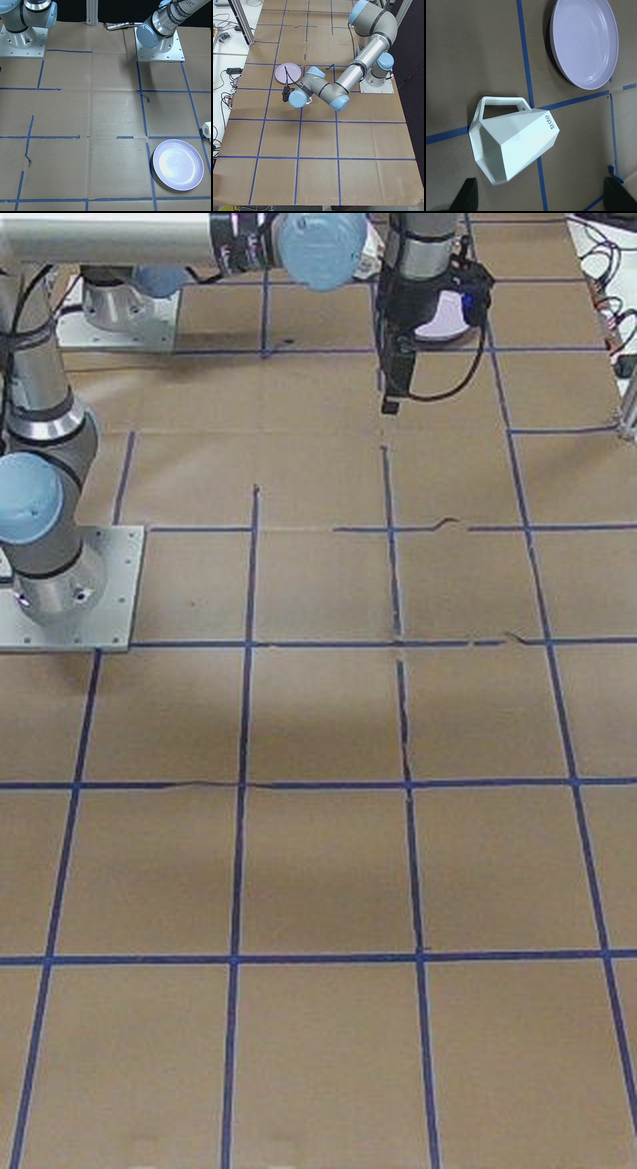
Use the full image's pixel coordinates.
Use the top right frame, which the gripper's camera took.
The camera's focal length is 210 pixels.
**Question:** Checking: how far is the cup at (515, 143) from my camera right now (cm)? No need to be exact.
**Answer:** 24 centimetres

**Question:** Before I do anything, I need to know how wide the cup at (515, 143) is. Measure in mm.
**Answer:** 109 millimetres

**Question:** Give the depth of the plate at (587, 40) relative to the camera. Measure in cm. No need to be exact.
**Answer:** 42 centimetres

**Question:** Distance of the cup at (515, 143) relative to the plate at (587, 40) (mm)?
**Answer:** 285 millimetres

